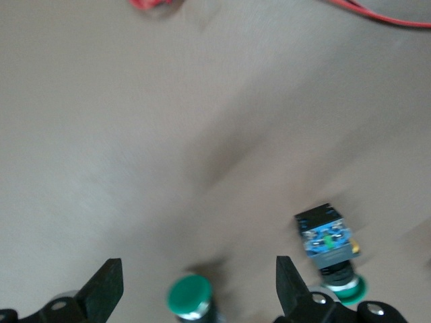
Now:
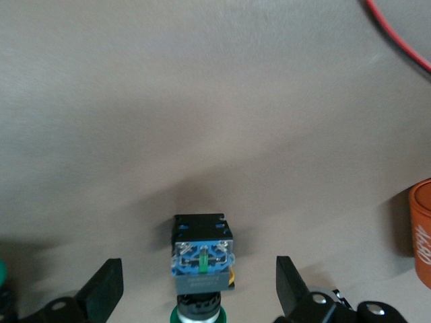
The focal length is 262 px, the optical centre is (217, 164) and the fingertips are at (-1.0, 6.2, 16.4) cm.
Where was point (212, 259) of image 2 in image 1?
[333, 236]
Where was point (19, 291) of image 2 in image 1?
[216, 296]
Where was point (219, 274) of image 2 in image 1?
[343, 245]
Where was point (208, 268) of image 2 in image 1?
[333, 244]
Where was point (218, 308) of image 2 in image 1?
[354, 272]
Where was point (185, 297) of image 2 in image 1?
[325, 269]
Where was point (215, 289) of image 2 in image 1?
[345, 258]
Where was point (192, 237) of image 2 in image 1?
[312, 225]
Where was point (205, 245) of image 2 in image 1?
[324, 228]
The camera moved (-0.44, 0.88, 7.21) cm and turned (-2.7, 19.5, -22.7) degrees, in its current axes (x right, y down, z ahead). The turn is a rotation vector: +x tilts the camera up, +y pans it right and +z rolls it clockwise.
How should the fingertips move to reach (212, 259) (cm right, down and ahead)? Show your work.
In image 1: (333, 236)
Lens distortion: small
Corrected for the turn = (333, 236) rotated by (2.7, -19.5, 22.7) degrees = (208, 238)
Shift in y = 238 - 259 = -21 px
Pixels from centre = 238 - 164 = 74 px
Depth = (focal length × move down - pixels from centre × move ahead) / shift = (262 × 0.88 - 74 × 7.21) / (-21) = (230.56 - 533.54) / (-21) = -302.98 / (-21) = 14.4 cm
Right of the camera = (x - centre x) × depth / focal length = (212 - 217) × 14.4 / 262 = -0.3 cm
Down from the camera = (y - centre y) × depth / focal length = (259 - 164) × 14.4 / 262 = 5.2 cm
From the fingertips = (right, down, depth) - fingertips = (-0.3, 5.2, 14.4) - (-1.0, 6.2, 16.4) = (0.7, -1.0, -2.0) cm
Between the fingers? maybe
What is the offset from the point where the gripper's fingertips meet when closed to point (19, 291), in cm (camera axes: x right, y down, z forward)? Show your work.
In image 1: (216, 296)
Lens distortion: small
Corrected for the turn = (216, 296) rotated by (2.7, -19.5, 22.7) degrees = (72, 263)
Shift in x = 72 - 19 = 53 px
Pixels from centre = 72 - 217 = -145 px
Depth = (focal length × move right - pixels from centre × move ahead) / shift = (262 × (-0.44) - (-145) × 7.21) / 53 = (-115.28 - (-1045.45)) / 53 = 930.17 / 53 = 17.6 cm
Right of the camera ≈ -13.5 cm
Down from the camera ≈ 8.6 cm
From the fingertips = (right, down, depth) - fingertips = (-13.5, 8.6, 17.6) - (-1.0, 6.2, 16.4) = (-12.5, 2.4, 1.2) cm
Between the fingers? no
